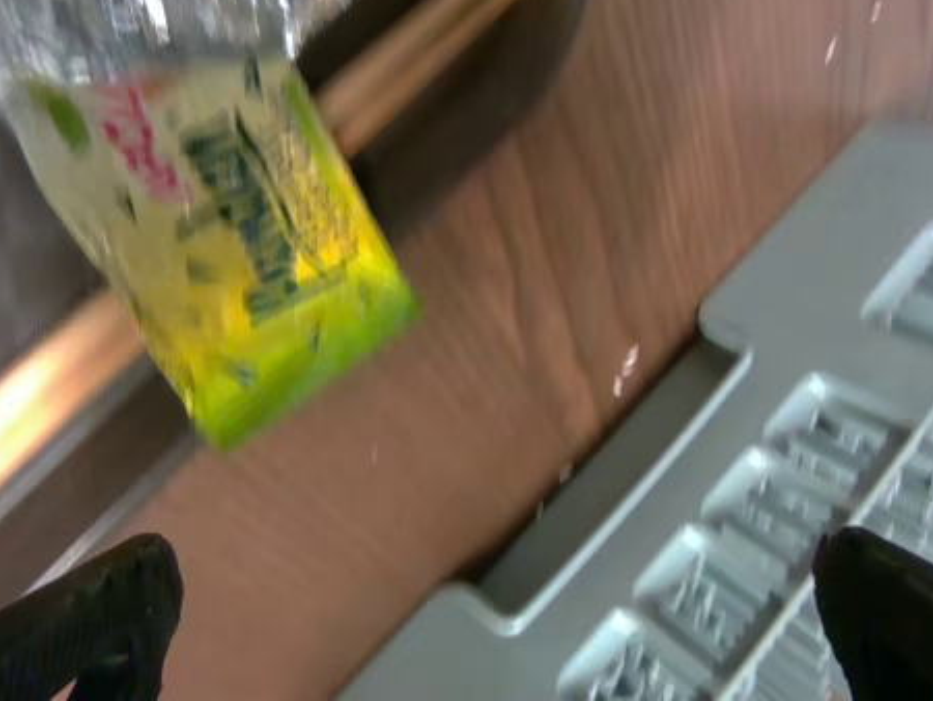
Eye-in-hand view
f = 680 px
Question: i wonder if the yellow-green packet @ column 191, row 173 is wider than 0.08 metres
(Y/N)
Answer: N

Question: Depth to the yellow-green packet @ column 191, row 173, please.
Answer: 127 millimetres

